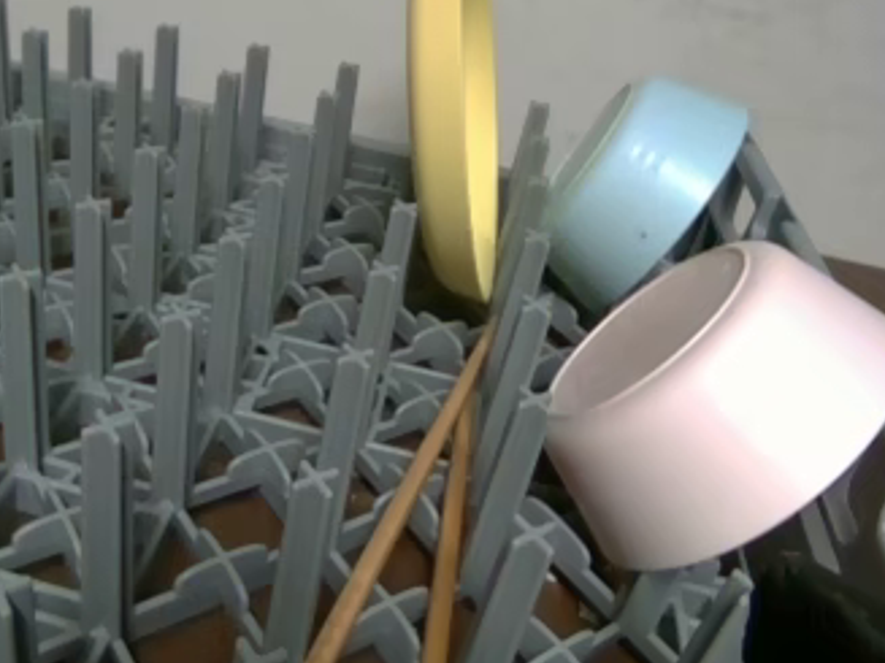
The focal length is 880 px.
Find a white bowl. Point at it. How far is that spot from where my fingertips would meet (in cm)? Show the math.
Where the fingertips would meet: at (328, 605), depth ≈ 9.5 cm
White bowl: at (729, 382), depth ≈ 24.2 cm
Forward = object depth - fingertip depth = 24.2 - 9.5 = 14.7 cm
Right of the fingertips ≈ 10.9 cm
Down from the fingertips ≈ -0.9 cm
Straight-line distance = sqrt(forward^2 + right^2 + down^2) = sqrt(14.7^2 + 10.9^2 + (-0.9)^2) = 18.3 cm
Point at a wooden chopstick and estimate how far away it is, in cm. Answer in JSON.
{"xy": [339, 626], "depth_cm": 24.6}
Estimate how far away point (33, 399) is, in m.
0.291
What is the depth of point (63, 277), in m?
0.404
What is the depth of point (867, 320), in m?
0.253
